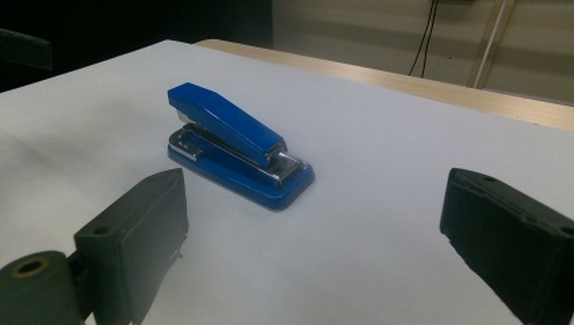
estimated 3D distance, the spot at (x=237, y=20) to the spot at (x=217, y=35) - 12 cm
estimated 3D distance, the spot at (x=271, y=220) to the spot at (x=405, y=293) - 9 cm
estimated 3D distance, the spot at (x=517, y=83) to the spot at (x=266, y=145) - 138 cm
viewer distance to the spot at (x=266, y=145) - 21 cm
